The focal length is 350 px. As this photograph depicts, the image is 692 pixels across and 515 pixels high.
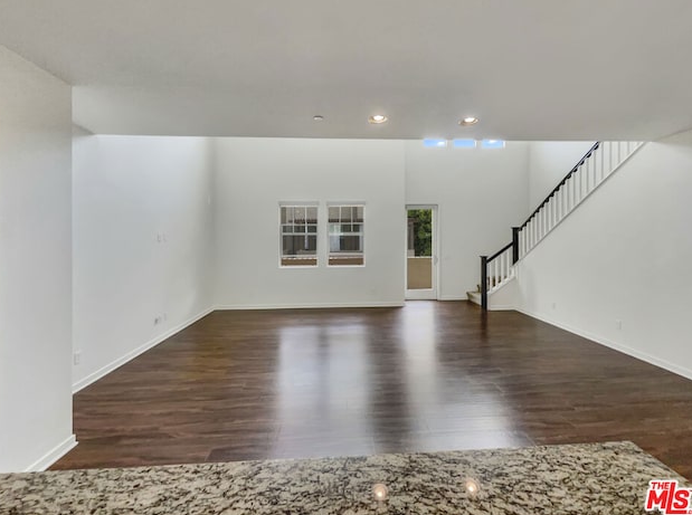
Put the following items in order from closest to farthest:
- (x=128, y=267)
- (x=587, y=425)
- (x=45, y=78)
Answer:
(x=45, y=78) → (x=587, y=425) → (x=128, y=267)

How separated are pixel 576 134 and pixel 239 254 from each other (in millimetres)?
6113

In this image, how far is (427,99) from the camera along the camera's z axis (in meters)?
2.72

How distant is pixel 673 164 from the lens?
375 cm

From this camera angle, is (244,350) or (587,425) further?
(244,350)

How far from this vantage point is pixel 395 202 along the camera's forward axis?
24.8ft

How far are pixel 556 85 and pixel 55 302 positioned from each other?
12.4 ft

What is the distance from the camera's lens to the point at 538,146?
783 cm

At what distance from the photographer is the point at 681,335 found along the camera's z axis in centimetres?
367

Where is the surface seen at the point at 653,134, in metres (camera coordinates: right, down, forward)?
(3.28, -1.31, 3.71)

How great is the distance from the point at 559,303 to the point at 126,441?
19.6 feet

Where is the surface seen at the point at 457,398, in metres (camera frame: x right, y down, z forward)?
(1.01, 1.27, 3.15)

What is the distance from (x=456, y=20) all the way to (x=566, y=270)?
493cm

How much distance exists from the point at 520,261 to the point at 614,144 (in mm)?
2752

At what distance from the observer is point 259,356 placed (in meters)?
4.35

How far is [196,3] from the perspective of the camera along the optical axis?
1633mm

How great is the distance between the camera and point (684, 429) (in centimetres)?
261

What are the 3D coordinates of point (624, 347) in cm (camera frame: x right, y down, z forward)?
(348, 113, 435)

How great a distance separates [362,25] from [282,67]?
2.18 ft

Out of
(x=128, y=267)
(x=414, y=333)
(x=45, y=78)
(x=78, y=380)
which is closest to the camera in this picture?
(x=45, y=78)

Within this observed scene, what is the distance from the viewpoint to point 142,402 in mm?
3113

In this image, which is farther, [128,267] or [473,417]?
[128,267]

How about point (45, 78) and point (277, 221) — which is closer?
point (45, 78)
